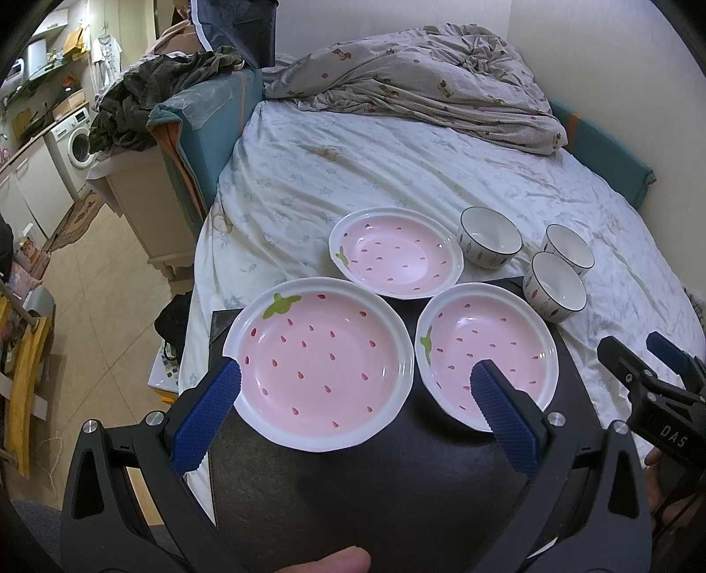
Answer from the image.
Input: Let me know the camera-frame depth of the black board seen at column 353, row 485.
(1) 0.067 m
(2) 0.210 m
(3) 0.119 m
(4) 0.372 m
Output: (2)
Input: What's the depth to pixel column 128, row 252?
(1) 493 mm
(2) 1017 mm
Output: (2)
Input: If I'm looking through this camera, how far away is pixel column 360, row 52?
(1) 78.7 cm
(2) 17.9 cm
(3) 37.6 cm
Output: (1)
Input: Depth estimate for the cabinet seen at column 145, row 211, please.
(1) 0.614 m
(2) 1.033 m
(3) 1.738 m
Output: (1)
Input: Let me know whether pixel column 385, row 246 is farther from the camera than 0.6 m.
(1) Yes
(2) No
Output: (2)
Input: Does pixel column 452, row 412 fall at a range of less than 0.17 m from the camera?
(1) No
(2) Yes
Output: (1)
